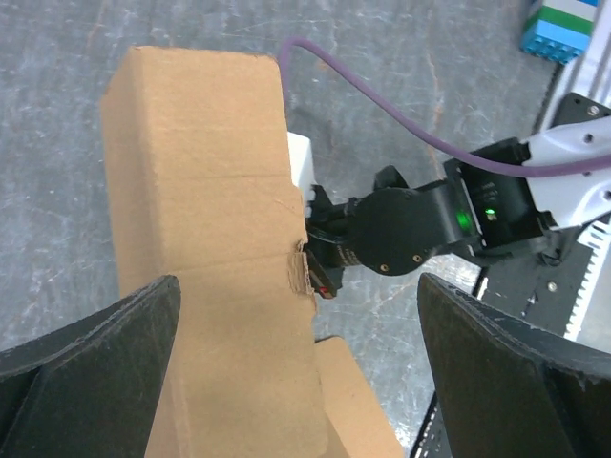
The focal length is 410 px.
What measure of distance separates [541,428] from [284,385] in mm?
115

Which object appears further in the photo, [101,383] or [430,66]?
[430,66]

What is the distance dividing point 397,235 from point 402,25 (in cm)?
35.2

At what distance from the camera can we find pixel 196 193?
6.28 inches

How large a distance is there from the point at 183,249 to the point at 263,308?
0.132ft

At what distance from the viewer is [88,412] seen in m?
0.084

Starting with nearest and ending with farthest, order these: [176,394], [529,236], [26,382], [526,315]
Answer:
1. [26,382]
2. [176,394]
3. [529,236]
4. [526,315]

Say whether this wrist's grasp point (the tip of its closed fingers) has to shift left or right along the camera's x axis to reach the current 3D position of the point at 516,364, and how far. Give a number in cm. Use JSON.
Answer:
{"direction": "right", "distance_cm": 4.4}

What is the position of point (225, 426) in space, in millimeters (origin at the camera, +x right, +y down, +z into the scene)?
(-31, 77, 159)

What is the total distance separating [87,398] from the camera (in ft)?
0.275

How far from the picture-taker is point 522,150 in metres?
0.268

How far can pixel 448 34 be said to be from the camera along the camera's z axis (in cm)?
50.3

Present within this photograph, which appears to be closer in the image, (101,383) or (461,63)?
(101,383)

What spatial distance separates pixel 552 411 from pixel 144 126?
151 mm

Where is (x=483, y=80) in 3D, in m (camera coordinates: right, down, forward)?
(0.217, -0.181, 0.502)

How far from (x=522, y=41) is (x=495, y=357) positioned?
539 mm

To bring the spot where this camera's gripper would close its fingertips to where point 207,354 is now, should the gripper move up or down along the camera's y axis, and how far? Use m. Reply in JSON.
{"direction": "down", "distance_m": 0.029}

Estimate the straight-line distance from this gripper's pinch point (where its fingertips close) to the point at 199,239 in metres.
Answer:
0.042

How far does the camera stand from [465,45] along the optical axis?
504 millimetres

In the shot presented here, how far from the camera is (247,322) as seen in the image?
0.166 metres

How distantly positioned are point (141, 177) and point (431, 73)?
0.434 m

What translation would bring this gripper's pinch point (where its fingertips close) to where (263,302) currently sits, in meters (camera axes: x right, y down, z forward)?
(-0.014, 0.011, 0.020)

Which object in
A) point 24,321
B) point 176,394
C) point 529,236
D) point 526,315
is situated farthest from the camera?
point 526,315

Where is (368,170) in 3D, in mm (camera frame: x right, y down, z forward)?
(74, -68, 481)

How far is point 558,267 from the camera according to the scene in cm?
48.5

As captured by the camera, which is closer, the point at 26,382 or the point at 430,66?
the point at 26,382

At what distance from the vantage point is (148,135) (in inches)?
6.07
